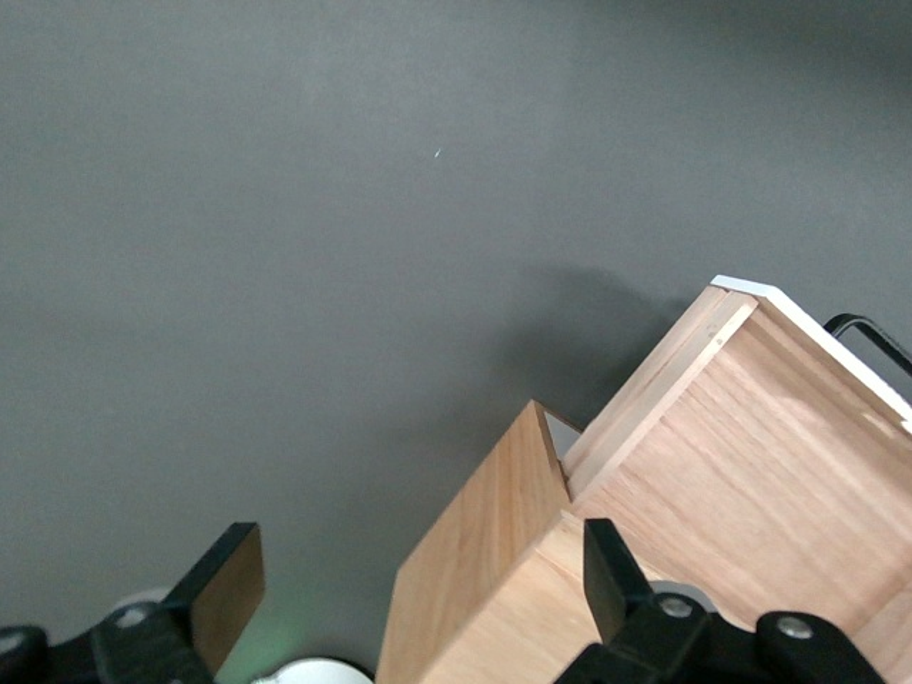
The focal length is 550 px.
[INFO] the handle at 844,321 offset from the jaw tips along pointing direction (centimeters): 23.6
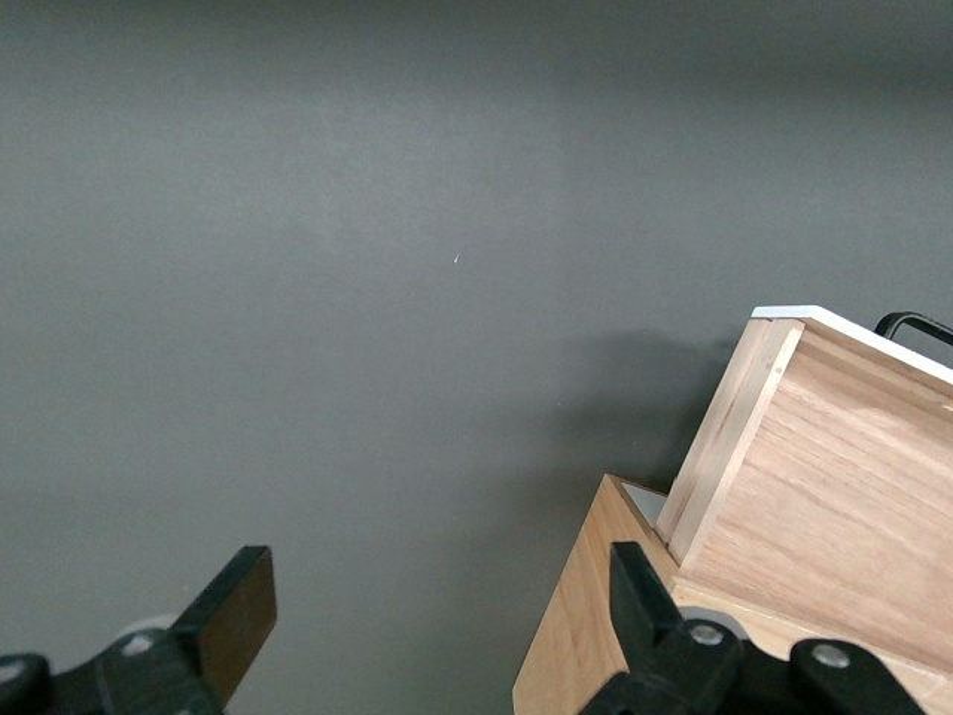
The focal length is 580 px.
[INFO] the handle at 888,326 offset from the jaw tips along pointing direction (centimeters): 25.4
